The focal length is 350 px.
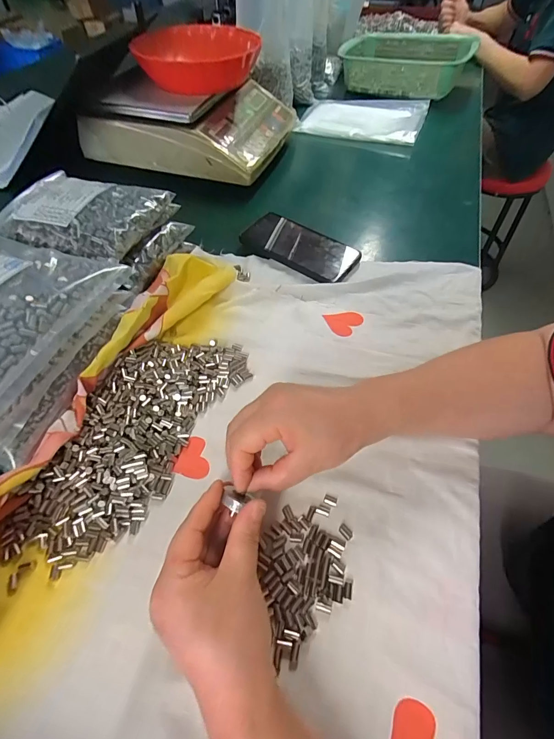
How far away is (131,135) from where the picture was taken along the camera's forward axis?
1.892ft

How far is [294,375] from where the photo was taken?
37.8 centimetres

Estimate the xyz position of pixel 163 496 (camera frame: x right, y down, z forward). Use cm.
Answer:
(-9.8, 10.9, 30.2)

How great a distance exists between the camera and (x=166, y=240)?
1.445 feet

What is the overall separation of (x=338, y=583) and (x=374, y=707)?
0.069 meters

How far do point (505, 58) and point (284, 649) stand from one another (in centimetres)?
125.0

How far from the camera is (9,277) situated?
1.011 ft

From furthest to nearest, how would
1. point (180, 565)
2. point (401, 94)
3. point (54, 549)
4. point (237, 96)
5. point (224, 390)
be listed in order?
point (401, 94), point (237, 96), point (224, 390), point (54, 549), point (180, 565)

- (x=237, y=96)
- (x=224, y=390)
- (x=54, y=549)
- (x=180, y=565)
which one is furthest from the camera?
(x=237, y=96)

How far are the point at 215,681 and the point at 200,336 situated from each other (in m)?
0.306

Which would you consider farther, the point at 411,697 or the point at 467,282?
the point at 467,282

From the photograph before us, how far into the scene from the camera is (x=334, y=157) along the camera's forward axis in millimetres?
707

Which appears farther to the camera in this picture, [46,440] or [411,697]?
[46,440]

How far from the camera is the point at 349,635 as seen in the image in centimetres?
24.6

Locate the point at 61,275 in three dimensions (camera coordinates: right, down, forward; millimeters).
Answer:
(-200, -87, 326)

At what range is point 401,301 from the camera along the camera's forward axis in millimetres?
440

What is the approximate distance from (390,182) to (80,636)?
2.411 ft

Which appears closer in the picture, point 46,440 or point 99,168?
point 46,440

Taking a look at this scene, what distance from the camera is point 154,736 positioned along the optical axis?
213mm

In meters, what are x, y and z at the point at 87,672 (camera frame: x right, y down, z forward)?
(-0.125, 0.199, 0.231)

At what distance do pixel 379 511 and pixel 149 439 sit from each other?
21.3cm

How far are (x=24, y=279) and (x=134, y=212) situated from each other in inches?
5.80

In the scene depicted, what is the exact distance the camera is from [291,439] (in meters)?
0.241
